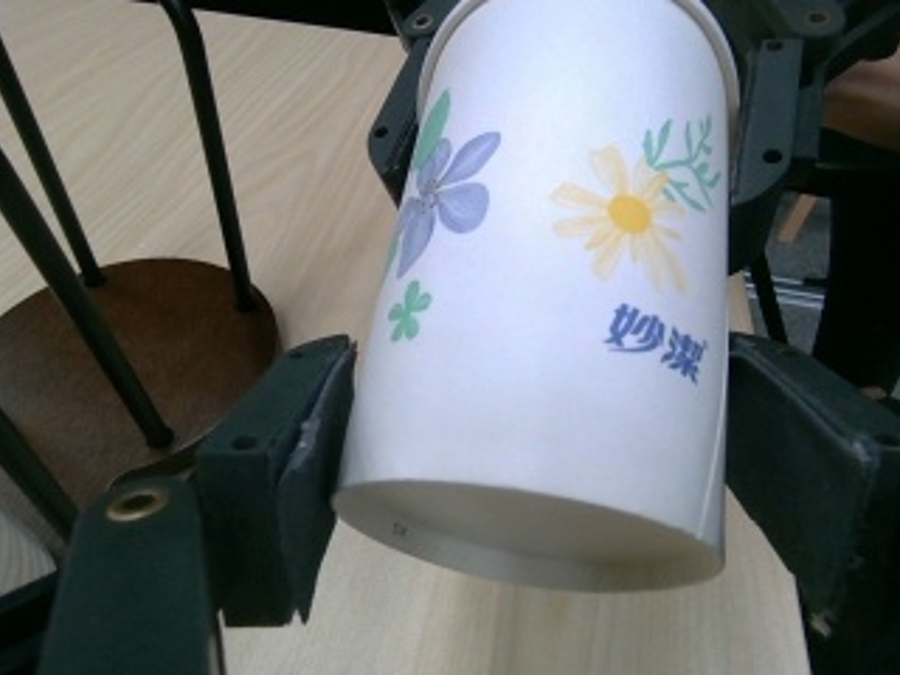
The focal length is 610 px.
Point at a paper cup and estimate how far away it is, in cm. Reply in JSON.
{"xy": [532, 457], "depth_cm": 6.0}
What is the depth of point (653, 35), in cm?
8.0
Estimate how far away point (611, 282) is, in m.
0.07
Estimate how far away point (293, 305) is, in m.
0.26
